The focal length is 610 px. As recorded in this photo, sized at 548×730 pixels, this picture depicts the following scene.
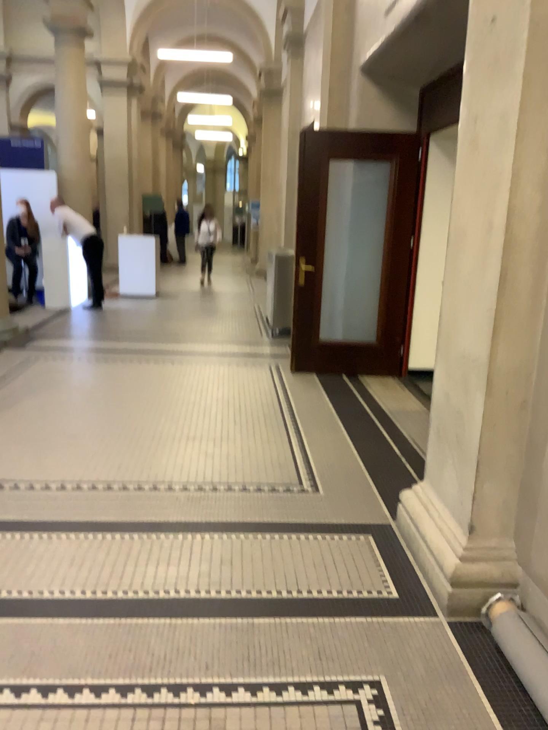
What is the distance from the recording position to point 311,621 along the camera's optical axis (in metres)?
2.26

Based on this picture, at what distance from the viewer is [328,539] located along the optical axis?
2818mm

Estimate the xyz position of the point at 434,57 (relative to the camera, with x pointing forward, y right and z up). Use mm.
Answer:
(4363, 1149, 2142)

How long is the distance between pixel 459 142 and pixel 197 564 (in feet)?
6.64

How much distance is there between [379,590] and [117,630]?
3.35 feet

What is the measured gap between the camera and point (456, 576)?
232cm

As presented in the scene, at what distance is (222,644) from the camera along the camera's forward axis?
213 centimetres

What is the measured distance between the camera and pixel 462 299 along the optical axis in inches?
94.9

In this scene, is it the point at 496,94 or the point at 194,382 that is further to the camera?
the point at 194,382

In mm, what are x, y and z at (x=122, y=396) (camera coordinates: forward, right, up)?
(4441, -1091, -286)

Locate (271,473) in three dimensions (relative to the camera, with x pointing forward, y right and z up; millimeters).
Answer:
(3434, -10, -654)

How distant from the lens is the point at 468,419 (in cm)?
236

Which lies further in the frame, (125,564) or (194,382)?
(194,382)

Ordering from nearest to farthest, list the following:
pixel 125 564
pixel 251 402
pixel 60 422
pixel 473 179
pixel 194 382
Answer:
pixel 473 179 → pixel 125 564 → pixel 60 422 → pixel 251 402 → pixel 194 382

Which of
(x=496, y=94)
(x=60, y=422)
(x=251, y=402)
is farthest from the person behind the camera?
(x=251, y=402)

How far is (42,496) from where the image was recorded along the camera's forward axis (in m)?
3.14

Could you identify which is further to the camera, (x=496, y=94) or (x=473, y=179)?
(x=473, y=179)

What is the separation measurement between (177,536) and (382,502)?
43.4 inches

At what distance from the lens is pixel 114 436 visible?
3.88 metres

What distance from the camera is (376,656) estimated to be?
2107mm

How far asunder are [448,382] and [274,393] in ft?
7.09

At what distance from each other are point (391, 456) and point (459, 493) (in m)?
1.25

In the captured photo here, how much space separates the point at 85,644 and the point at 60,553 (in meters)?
0.63
